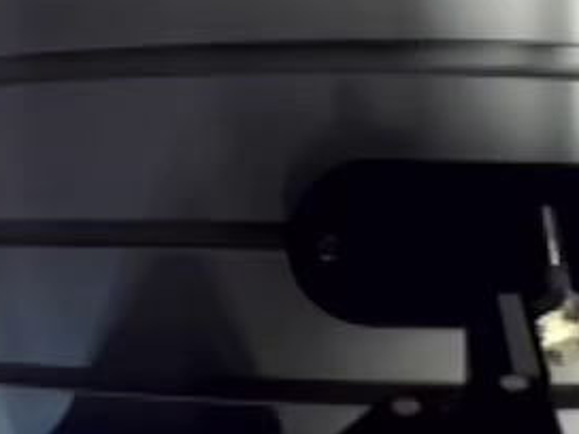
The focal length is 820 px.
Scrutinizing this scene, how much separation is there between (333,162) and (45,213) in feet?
0.291

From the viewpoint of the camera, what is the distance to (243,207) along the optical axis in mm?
228

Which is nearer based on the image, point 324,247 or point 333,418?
point 324,247

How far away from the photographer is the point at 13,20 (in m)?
0.222

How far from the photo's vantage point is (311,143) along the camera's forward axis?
0.720ft

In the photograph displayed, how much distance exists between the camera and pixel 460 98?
0.209 meters

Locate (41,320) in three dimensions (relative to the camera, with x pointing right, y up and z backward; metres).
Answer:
(-0.080, -0.032, -0.252)

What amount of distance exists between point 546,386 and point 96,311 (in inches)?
6.11

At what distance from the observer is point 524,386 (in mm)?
131

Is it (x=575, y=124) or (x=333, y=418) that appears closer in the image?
(x=575, y=124)

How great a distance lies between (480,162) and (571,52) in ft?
0.128

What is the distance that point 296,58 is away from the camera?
0.712ft

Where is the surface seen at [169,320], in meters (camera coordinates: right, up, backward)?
(-0.037, -0.031, -0.245)

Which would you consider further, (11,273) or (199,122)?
(11,273)

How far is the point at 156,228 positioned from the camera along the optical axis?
24.1 cm

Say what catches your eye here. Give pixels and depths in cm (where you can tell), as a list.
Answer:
- small brass-coloured bolt (560, 328)
- black oval holder (392, 245): 21.4 cm

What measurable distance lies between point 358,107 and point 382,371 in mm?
79

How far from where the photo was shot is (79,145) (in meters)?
0.231
